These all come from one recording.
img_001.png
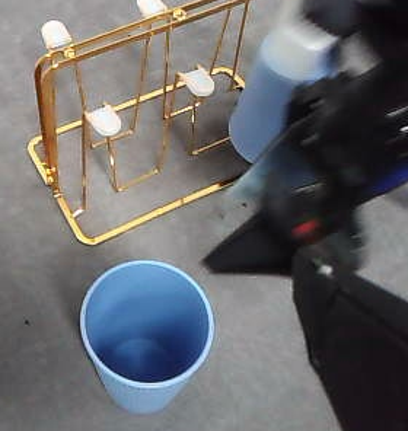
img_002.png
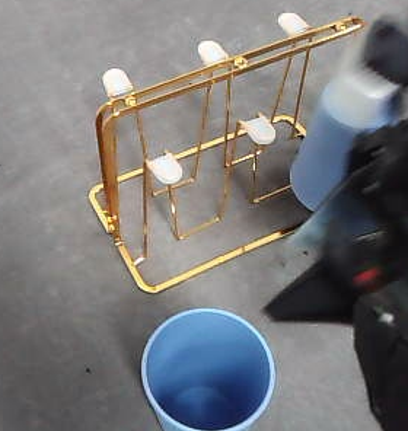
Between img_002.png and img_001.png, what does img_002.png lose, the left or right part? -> right
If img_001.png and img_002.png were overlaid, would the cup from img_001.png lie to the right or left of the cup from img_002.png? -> left
